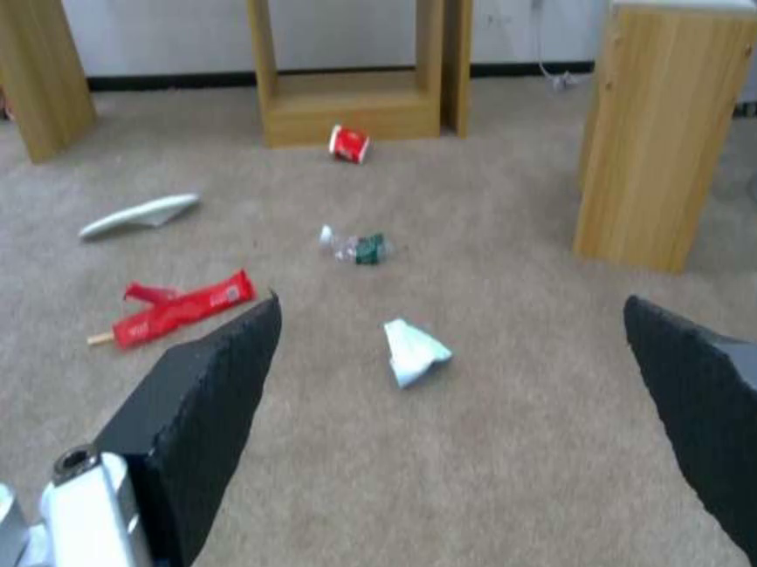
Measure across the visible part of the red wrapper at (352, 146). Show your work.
True size ≈ 11.9 cm
Endpoints: (330, 139), (367, 151)
Size in pixels = √((367 − 330)² + (151 − 139)²) = 39 px
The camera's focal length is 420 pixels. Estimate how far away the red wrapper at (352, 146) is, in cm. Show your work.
Depth = focal length × true size / size in pixels = 420 × 11.9 / 39 = 128.2 cm
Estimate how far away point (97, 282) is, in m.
0.882
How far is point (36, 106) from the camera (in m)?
1.278
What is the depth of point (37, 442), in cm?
61.8
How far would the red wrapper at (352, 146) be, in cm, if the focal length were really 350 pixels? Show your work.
Depth = focal length × true size / size in pixels = 350 × 11.9 / 39 = 106.8 cm
